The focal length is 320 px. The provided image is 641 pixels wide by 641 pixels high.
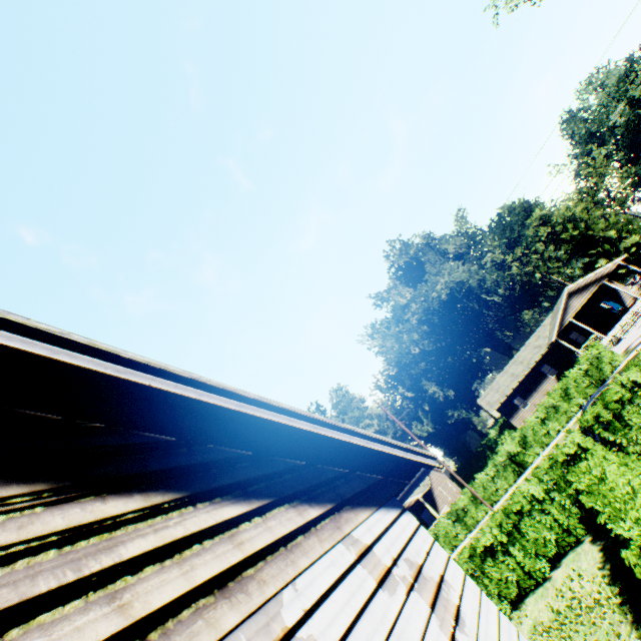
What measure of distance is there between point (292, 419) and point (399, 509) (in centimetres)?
230

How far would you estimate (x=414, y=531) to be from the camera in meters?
4.15

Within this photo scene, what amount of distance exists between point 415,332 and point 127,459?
57.2 m

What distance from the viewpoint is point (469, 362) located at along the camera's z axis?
53.4 meters

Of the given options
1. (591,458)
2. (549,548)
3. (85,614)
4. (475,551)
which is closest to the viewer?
(85,614)

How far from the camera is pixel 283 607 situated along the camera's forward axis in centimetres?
214

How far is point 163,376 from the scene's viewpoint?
2.52 metres

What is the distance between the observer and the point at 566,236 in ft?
180

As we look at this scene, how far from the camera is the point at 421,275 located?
6862 centimetres

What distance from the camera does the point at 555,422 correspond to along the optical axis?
24.8 metres

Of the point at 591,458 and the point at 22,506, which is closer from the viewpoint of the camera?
the point at 22,506

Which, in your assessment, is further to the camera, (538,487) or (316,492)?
(538,487)

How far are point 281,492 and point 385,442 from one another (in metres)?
1.93

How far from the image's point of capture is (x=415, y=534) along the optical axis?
4.10 meters

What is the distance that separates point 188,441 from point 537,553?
13469 millimetres

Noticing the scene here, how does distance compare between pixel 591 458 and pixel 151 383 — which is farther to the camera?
pixel 591 458

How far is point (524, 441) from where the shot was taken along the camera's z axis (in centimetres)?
2544

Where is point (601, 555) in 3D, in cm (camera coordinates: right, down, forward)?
(790, 660, 901)

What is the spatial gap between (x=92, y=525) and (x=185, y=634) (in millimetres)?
775

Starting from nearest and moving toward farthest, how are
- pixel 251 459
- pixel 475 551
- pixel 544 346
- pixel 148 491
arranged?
pixel 148 491, pixel 251 459, pixel 475 551, pixel 544 346

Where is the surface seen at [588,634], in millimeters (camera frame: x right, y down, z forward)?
(6034, 7072, 7219)

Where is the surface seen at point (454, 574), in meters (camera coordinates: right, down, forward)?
(1.62, 3.07, 3.88)

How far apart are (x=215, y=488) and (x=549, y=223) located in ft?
234
